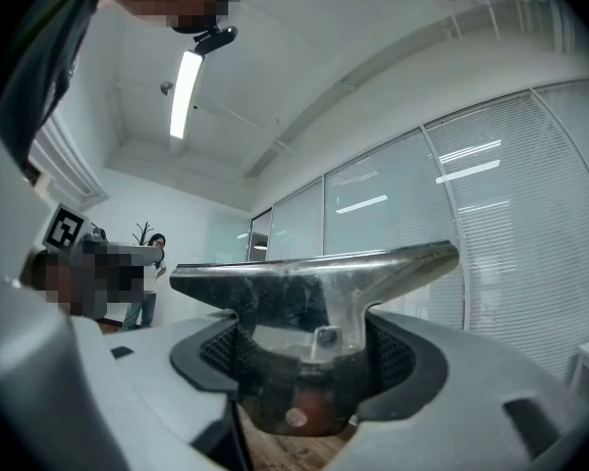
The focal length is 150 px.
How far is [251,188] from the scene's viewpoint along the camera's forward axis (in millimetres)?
3627

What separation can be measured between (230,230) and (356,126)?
276.7cm

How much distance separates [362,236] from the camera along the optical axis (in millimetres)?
1185

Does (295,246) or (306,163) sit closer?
(295,246)

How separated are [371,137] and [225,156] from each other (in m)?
3.012

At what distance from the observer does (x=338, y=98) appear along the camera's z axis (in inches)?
67.71

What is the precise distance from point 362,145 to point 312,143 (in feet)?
3.165

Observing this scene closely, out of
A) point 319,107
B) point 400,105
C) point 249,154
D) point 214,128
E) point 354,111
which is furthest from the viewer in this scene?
point 249,154

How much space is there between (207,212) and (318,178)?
2.255 m

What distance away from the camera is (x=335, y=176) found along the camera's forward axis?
61.99 inches

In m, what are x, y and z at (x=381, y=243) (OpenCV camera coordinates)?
(0.643, 0.058, 1.037)

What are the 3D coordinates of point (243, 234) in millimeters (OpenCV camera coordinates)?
(-1077, -10, 3143)

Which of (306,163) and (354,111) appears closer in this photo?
(354,111)

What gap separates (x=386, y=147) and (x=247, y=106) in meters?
2.112

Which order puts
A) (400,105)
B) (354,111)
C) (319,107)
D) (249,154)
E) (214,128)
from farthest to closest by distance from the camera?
(249,154) > (214,128) > (319,107) > (354,111) > (400,105)

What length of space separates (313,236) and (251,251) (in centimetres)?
187.0

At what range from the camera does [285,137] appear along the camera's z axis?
8.446 ft

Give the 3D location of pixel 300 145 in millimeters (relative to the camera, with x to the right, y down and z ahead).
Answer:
(82, -1508, 2347)

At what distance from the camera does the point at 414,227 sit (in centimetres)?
86.4

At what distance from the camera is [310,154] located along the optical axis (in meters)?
2.049

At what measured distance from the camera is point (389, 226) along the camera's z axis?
1.010 meters

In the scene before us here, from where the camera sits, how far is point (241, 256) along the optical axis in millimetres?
3022

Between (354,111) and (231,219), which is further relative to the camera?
(231,219)
